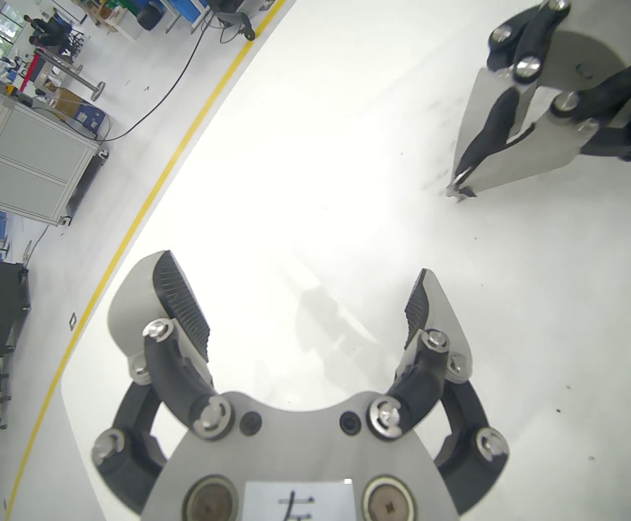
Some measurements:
less depth (the point at (314, 208) vs the point at (153, 216)): The point at (314, 208)
the point at (82, 241) depth: 84.2 inches
farther target (the point at (546, 375), the point at (135, 91)): The point at (135, 91)
camera depth of the point at (461, 91): 7.6 inches
